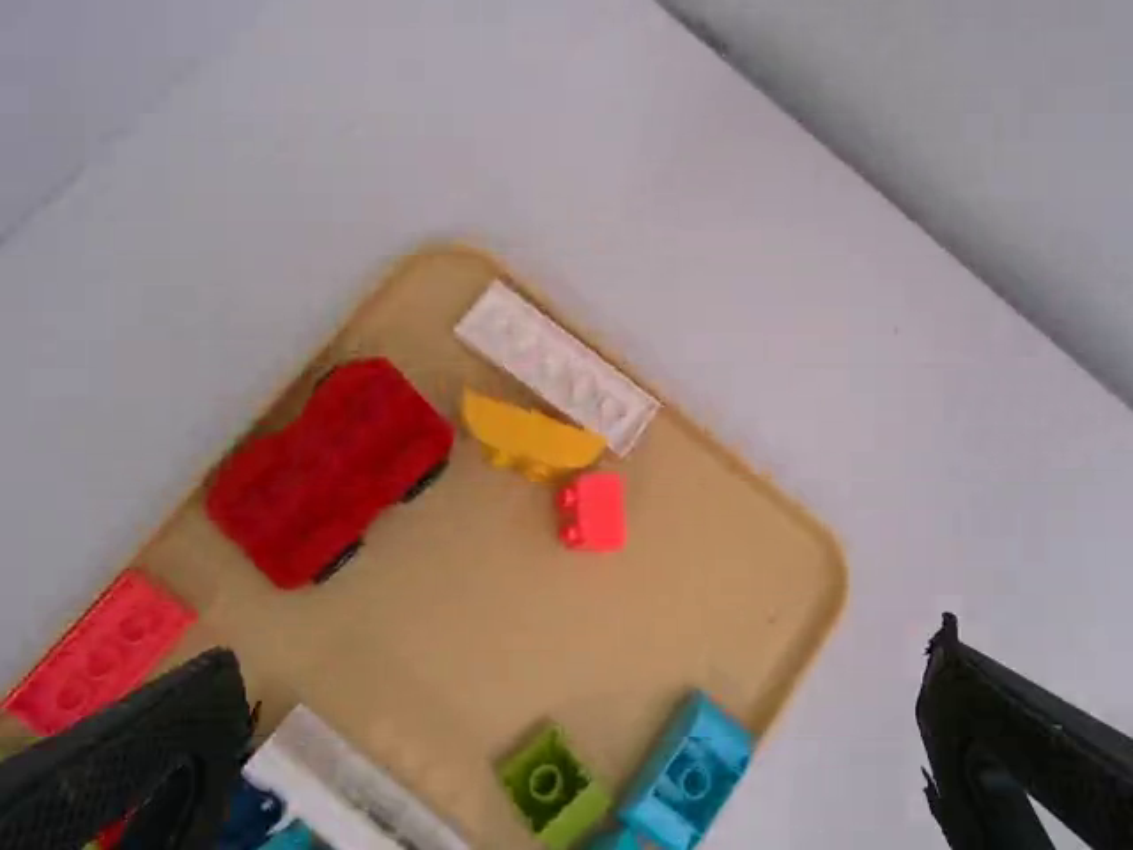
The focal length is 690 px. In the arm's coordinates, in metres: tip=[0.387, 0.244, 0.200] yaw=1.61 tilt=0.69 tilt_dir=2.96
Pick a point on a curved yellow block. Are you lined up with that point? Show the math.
Curved yellow block: pixel (521, 438)
Where the gripper would land if it went straight down: (496, 614)
Offset right in the image ~ 0.007 m
Offset up in the image ~ 0.074 m
Image right, in the arm's axes = (cos(yaw), sin(yaw)) = (cos(1.61), sin(1.61)) = (-0.039, 0.999)
Image up, in the arm's axes = (-sin(yaw), cos(yaw)) = (-0.999, -0.039)
Move = offset right * image right + offset up * image up = 0.007 * (-0.039, 0.999) + 0.074 * (-0.999, -0.039) = (-0.074, 0.004) m
Target = tip + move = (0.387, 0.244) + (-0.074, 0.004) = (0.313, 0.248) m
Length of the move = sqrt((-0.074)**2 + 0.004**2) = 0.074 m
Lined up (within 0.02 m)? 0.074 >= 0.02, so no
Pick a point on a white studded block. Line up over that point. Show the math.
White studded block: pixel (505, 328)
Where the gripper would land if it went straight down: (496, 614)
Offset right in the image ~ 0.000 m
Offset up in the image ~ 0.128 m
Image right, in the arm's axes = (cos(yaw), sin(yaw)) = (cos(1.61), sin(1.61)) = (-0.039, 0.999)
Image up, in the arm's axes = (-sin(yaw), cos(yaw)) = (-0.999, -0.039)
Move = offset right * image right + offset up * image up = 0.000 * (-0.039, 0.999) + 0.128 * (-0.999, -0.039) = (-0.128, -0.005) m
Target = tip + move = (0.387, 0.244) + (-0.128, -0.005) = (0.259, 0.239) m
Length of the move = sqrt((-0.128)**2 + (-0.005)**2) = 0.128 m
Already lined up (within 0.02 m)? 0.128 >= 0.02, so no
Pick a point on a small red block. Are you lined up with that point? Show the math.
Small red block: pixel (103, 656)
Where the gripper would land if it went straight down: (496, 614)
Offset right in the image ~ -0.157 m
Offset up in the image ~ -0.015 m
Image right, in the arm's axes = (cos(yaw), sin(yaw)) = (cos(1.61), sin(1.61)) = (-0.039, 0.999)
Image up, in the arm's axes = (-sin(yaw), cos(yaw)) = (-0.999, -0.039)
Move = offset right * image right + offset up * image up = -0.157 * (-0.039, 0.999) + (-0.015) * (-0.999, -0.039) = (0.021, -0.156) m
Target = tip + move = (0.387, 0.244) + (0.021, -0.156) = (0.408, 0.088) m
Length of the move = sqrt(0.021**2 + (-0.156)**2) = 0.157 m
Lined up (within 0.02 m)? 0.157 >= 0.02, so no
